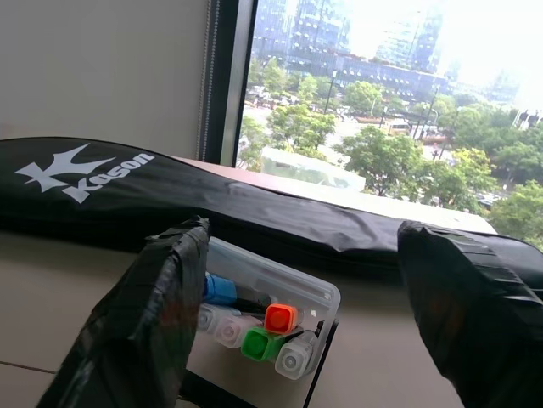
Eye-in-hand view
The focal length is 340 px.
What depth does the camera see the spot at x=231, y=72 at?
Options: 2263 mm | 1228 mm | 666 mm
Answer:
666 mm
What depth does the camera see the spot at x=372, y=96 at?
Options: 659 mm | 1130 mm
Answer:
1130 mm
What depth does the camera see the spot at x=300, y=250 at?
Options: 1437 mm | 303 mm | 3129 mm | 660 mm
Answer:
303 mm
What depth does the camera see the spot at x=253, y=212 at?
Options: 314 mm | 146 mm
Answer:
314 mm
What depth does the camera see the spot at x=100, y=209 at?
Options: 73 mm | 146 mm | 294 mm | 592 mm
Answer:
294 mm
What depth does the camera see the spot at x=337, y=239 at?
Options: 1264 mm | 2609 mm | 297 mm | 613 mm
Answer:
297 mm
